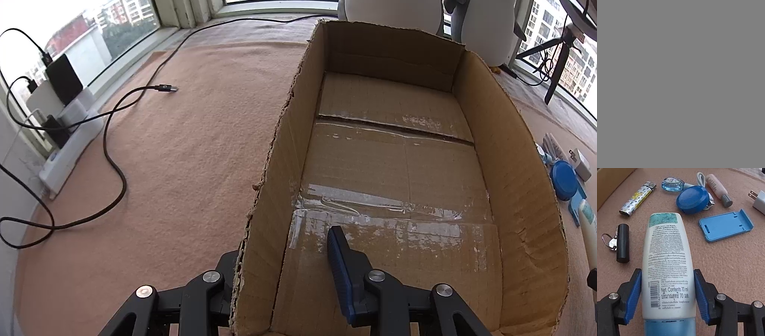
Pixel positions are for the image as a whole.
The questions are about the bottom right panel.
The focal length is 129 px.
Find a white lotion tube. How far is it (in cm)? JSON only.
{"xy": [667, 260], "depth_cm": 10.2}
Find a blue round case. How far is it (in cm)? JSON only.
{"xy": [692, 199], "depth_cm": 16.8}
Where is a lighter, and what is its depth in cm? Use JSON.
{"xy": [638, 198], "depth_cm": 19.7}
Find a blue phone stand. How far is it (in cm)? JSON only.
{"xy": [725, 225], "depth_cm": 16.4}
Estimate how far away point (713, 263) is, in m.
0.14
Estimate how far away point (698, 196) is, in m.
0.17
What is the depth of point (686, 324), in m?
0.08
